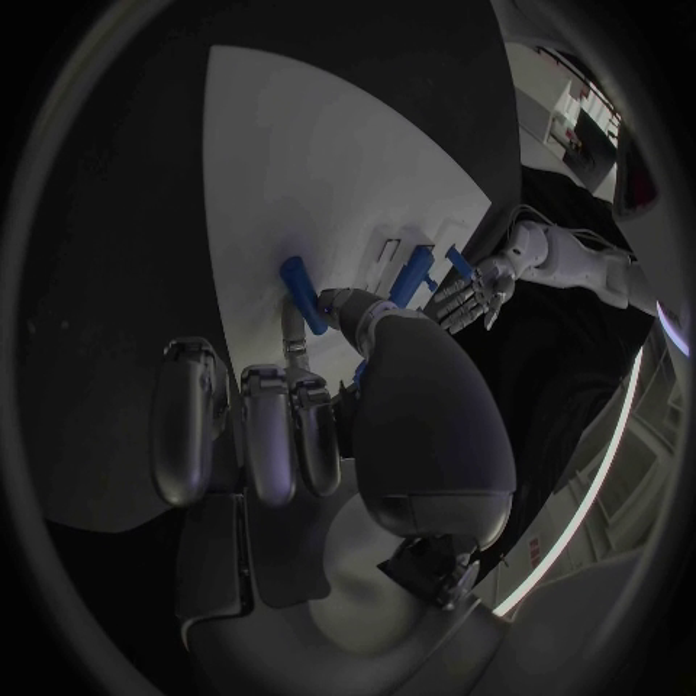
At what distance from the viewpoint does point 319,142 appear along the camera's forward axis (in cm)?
7.6

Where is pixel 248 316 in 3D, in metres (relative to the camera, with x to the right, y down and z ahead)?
(-0.065, -0.017, 0.126)

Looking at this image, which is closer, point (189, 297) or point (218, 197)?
point (218, 197)

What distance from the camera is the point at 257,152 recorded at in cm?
6.4

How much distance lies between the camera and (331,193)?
0.334 ft

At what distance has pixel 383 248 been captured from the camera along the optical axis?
0.558ft

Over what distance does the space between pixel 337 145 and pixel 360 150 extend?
1.7 cm

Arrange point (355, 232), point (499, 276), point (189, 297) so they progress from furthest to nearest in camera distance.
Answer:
point (499, 276), point (355, 232), point (189, 297)

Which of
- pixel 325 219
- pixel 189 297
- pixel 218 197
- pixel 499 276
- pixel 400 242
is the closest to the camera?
pixel 218 197

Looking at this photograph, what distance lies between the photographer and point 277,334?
158mm

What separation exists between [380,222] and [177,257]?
14.0 cm

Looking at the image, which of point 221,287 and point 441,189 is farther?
point 441,189

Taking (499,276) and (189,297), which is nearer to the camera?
(189,297)

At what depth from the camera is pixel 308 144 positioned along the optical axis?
74 mm

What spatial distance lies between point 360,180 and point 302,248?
0.051 m

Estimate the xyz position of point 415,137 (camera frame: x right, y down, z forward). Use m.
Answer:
(0.051, -0.117, 0.100)

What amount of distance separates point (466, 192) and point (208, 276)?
27.5cm

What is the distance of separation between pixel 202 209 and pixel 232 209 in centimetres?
1.5

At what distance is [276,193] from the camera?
0.083m

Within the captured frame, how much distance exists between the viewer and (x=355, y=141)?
0.085 meters

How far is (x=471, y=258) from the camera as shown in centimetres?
42.3

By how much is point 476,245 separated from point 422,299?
0.199 metres

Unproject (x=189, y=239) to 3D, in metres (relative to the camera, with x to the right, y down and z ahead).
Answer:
(-0.072, -0.041, 0.070)
